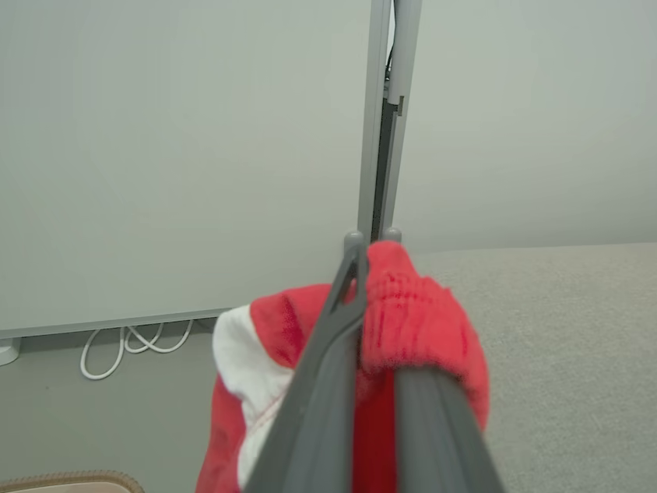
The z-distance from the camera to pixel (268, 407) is 10 centimeters.
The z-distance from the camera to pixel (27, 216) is 64 centimeters.
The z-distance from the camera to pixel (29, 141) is 58 centimeters.
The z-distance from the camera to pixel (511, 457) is 25 centimeters.
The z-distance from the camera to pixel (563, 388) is 29 centimeters.
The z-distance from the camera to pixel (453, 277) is 44 centimeters.
